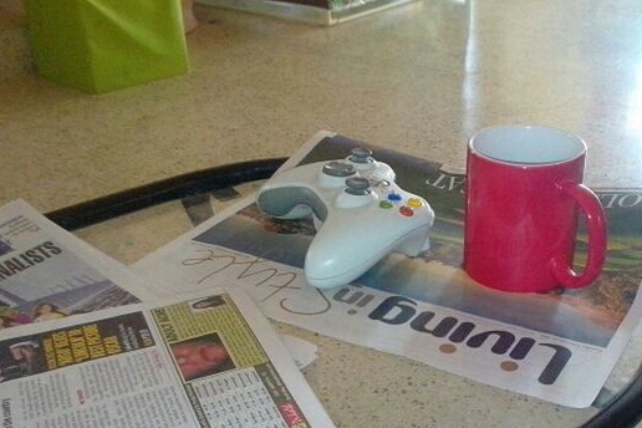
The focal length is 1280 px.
the red ceramic mug depth from viewpoint ... 881 millimetres
grip width for the red ceramic mug ... 94 millimetres
the white xbox controller camera range ... 923 millimetres
the white xbox controller width estimate ... 127 millimetres
nearer item, the green gift bag vs the newspaper located at <438, 285> ... the newspaper
straight-line distance the white xbox controller located at <348, 215> to the newspaper located at <438, 285> ... 82 millimetres
